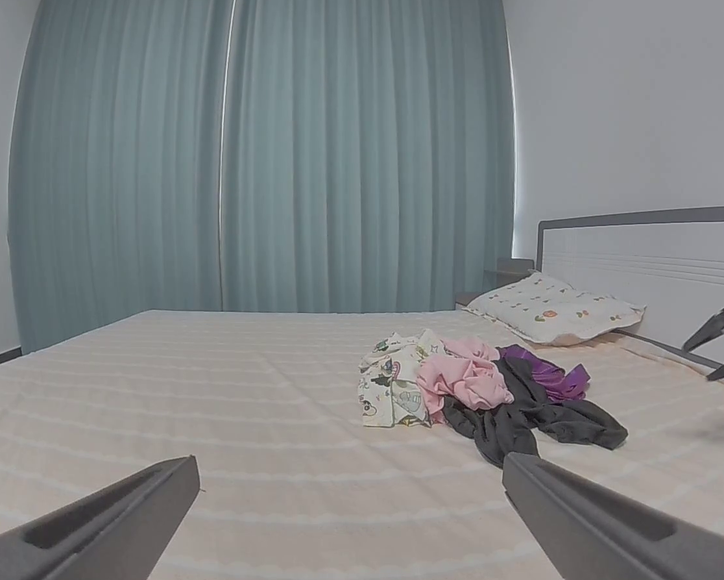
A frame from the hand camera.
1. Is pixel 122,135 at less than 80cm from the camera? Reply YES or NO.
NO
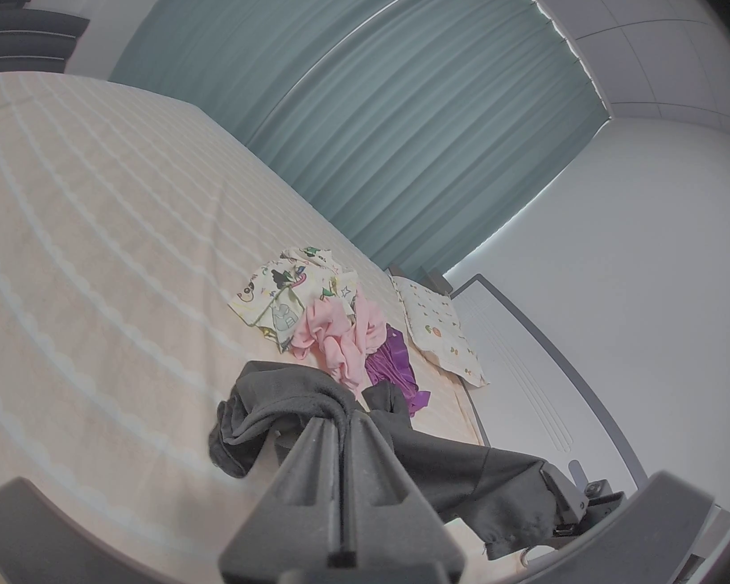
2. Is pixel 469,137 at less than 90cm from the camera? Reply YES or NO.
NO
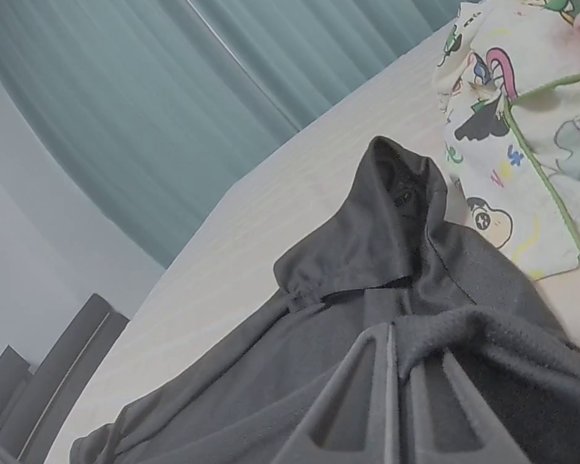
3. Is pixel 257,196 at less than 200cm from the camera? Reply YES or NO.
YES
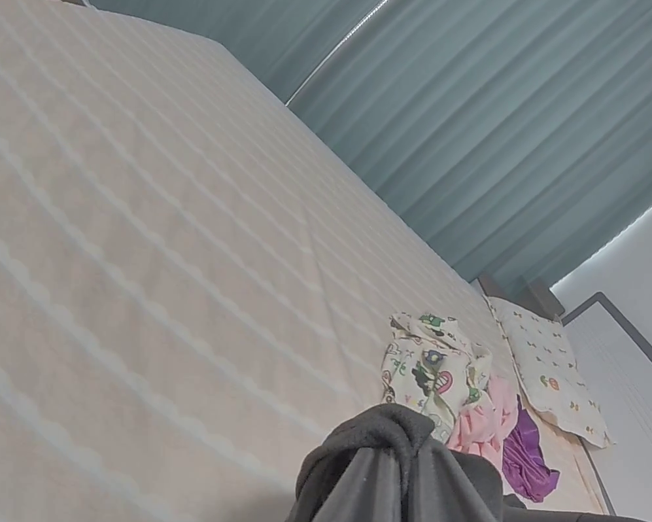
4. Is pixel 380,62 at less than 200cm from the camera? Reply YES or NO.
YES
